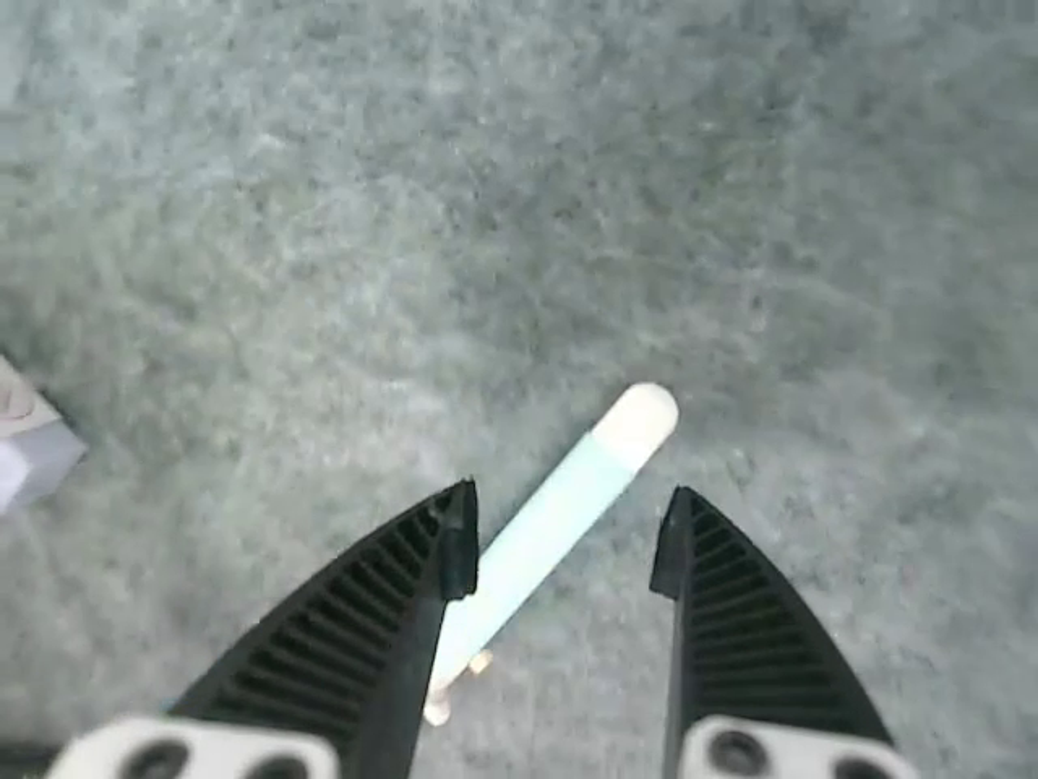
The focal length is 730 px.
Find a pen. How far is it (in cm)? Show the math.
Position in the image: (560, 508)
Opposite edges: (508, 524), (559, 564)
Size in pixels = √((559 - 508)² + (564 - 524)²) = 65 px
True size ≈ 1.3 cm
Depth = focal length × true size / size in pixels = 730 × 1.3 / 65 = 14.6 cm
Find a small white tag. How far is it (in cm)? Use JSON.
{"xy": [30, 447], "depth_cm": 15.5}
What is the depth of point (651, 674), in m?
0.15
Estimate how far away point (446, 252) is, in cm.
14.3
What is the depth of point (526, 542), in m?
0.14
